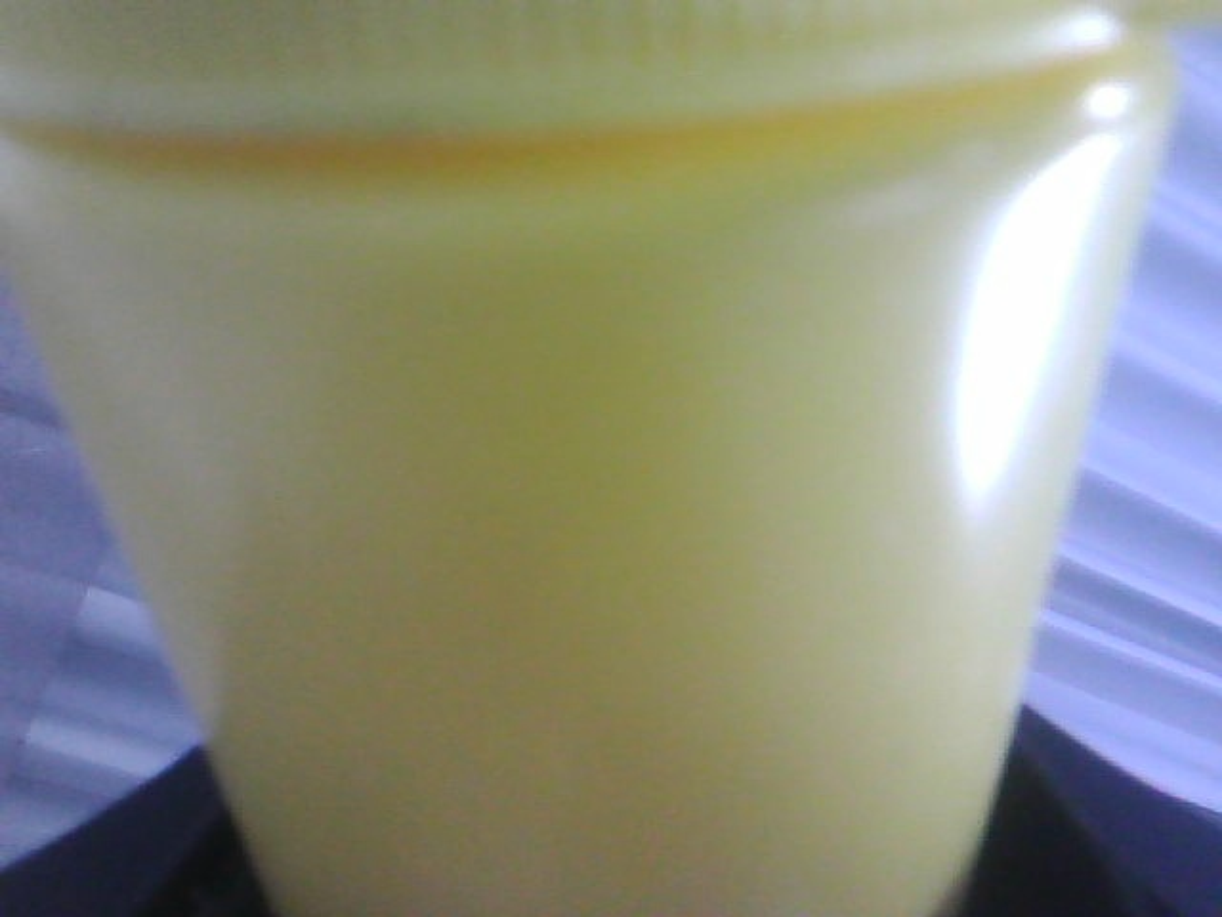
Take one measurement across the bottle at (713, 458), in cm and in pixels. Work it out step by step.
Physical size ~ 16.2 cm
Opposite edges: (92, 458), (1074, 458)
Apparent size = 1074 - 92 = 982 px
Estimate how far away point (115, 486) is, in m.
0.118
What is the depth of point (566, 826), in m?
0.094
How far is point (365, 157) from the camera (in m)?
0.117
